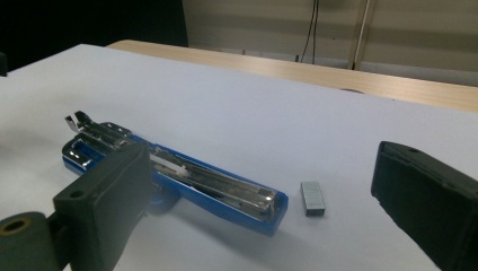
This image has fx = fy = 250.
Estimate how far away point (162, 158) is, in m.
0.181
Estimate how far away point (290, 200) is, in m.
0.180
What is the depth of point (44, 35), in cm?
72.0
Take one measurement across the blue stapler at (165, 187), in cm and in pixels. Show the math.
Physical size ≈ 4.7 cm
Edge pixels: (156, 211), (180, 154)
Size in the image = √((180 - 156)² + (211 - 154)²) = 62 px
